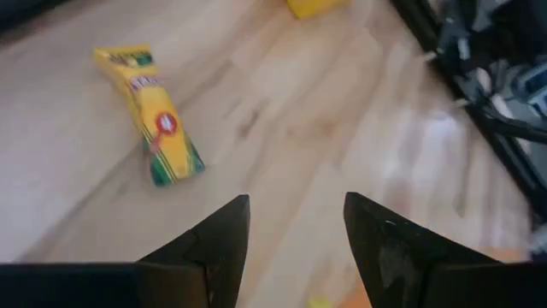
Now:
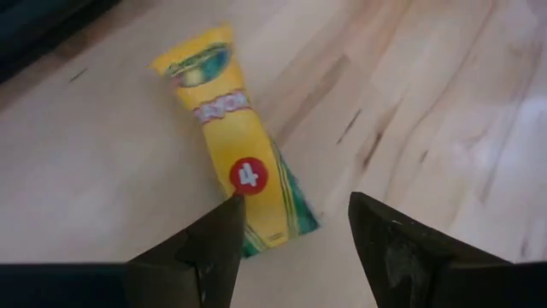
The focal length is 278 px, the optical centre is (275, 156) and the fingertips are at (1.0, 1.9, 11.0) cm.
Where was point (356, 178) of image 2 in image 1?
[237, 142]
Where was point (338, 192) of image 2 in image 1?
[222, 150]
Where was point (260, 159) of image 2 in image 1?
[173, 115]
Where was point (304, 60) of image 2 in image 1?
[200, 59]
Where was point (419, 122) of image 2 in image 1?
[287, 111]
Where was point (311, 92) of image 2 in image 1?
[204, 81]
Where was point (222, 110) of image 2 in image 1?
[146, 84]
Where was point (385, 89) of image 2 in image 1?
[260, 86]
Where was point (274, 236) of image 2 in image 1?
[180, 168]
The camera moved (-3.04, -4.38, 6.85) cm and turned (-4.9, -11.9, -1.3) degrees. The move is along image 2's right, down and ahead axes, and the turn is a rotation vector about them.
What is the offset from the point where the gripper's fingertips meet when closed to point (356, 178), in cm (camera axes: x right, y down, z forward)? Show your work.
Same point in image 1: (237, 142)
Lens distortion: small
Without the rotation = (237, 142) rotated by (4.9, 11.9, 1.3) degrees = (296, 118)
Shift in x = 296 - 356 = -60 px
Pixels from centre = 296 - 275 = 21 px
Depth = (focal length · move right - pixels from centre · move ahead) / shift = (278 · (-3.04) - 21 · 6.85) / (-60) = (-845.12 - 143.85) / (-60) = -988.97 / (-60) = 16.5 cm
Right of the camera = (x - centre x) · depth / focal length = (356 - 275) · 16.5 / 278 = 4.8 cm
Down from the camera = (y - centre y) · depth / focal length = (178 - 156) · 16.5 / 278 = 1.3 cm
Offset = (right, down, depth) - fingertips = (4.8, 1.3, 16.5) - (1.0, 1.9, 11.0) = (3.8, -0.6, 5.5) cm
Between the fingers? no
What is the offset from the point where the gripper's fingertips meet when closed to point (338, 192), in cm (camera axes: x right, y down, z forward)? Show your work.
Same point in image 1: (222, 150)
Lens distortion: small
Without the rotation = (222, 150) rotated by (4.9, 11.9, 1.3) degrees = (281, 126)
Shift in y = 126 - 192 = -66 px
Pixels from centre = 126 - 156 = -30 px
Depth = (focal length · move down - pixels from centre · move ahead) / shift = (278 · (-4.38) - (-30) · 6.85) / (-66) = (-1217.64 - (-205.5)) / (-66) = -1012.14 / (-66) = 15.3 cm
Right of the camera = (x - centre x) · depth / focal length = (338 - 275) · 15.3 / 278 = 3.5 cm
Down from the camera = (y - centre y) · depth / focal length = (192 - 156) · 15.3 / 278 = 2.0 cm
Offset = (right, down, depth) - fingertips = (3.5, 2.0, 15.3) - (1.0, 1.9, 11.0) = (2.5, 0.1, 4.3) cm
Between the fingers? no
